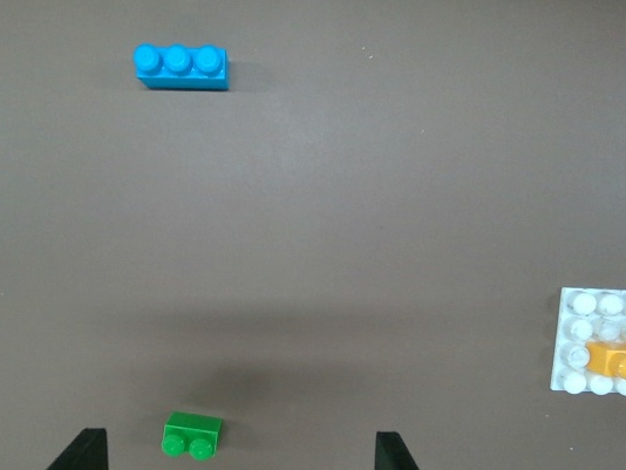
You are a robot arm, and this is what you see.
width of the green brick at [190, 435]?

4.6 cm

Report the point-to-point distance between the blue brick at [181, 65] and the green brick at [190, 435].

40.2 cm

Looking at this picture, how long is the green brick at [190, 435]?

6.5 cm

